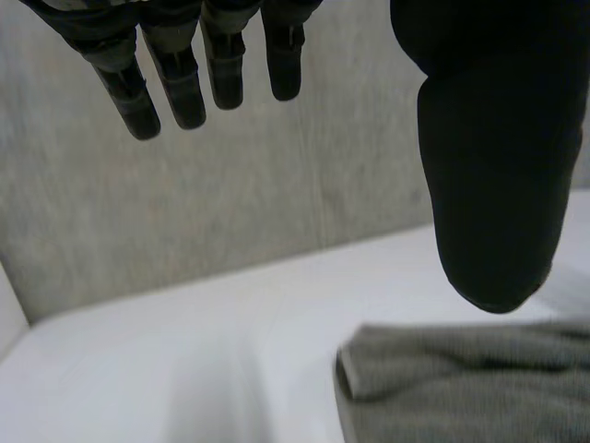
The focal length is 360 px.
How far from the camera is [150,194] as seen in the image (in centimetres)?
64.0

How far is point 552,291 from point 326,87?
1.604 feet

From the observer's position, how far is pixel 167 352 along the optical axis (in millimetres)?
495

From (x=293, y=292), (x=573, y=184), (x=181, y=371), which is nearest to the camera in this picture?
(x=181, y=371)

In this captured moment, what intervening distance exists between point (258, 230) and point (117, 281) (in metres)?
0.278

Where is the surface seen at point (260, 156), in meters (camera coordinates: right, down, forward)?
(-0.065, -0.125, 0.665)

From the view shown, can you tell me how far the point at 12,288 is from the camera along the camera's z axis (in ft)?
2.047

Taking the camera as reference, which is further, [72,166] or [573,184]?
[573,184]

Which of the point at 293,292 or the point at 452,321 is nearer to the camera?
the point at 452,321

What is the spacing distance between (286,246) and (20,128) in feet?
1.599

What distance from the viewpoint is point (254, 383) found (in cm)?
41.4

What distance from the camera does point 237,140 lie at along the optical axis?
649 millimetres

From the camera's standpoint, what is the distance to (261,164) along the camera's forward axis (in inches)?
26.35

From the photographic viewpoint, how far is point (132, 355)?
49.8cm

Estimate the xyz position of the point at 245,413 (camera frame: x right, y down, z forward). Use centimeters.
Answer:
(-5.2, 19.7, 37.4)

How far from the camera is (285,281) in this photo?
2.095 feet

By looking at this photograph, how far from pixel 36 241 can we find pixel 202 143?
1.090ft

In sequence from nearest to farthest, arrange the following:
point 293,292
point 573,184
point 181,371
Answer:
point 181,371 → point 293,292 → point 573,184

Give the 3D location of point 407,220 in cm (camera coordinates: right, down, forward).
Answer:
(23.8, -0.9, 76.9)

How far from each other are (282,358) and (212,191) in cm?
34.1

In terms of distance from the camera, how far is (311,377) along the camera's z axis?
40.9 centimetres

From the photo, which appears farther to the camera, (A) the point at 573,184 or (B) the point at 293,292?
(A) the point at 573,184

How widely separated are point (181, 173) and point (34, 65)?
26.7cm
